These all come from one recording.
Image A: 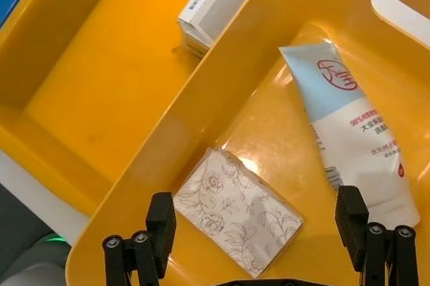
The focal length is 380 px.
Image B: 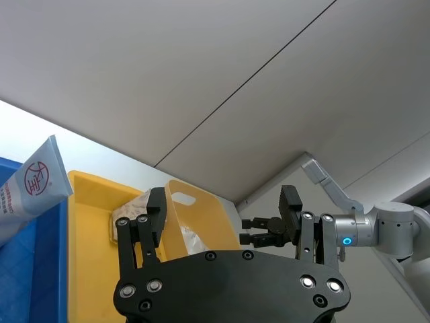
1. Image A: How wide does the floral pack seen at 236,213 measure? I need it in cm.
6.5
